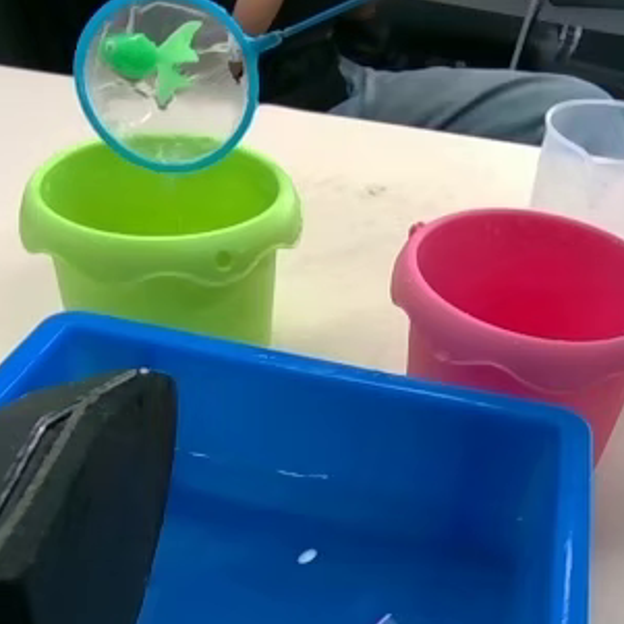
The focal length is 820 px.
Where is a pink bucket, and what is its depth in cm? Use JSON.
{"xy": [535, 305], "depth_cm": 39.1}
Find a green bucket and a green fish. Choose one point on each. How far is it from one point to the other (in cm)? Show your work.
Green bucket: at (171, 249), depth ≈ 32.4 cm
Green fish: at (133, 57), depth ≈ 33.4 cm
Difference in the image plane ≈ 8.4 cm
Depth difference = 33.4 − 32.4 = 1.0 cm
Total distance = √(difference in the image plane² + depth difference²) = √(8.4² + 1.0²) = 8.5 cm
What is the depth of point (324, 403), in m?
0.300
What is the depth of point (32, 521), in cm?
6.2
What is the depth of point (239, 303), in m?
0.355
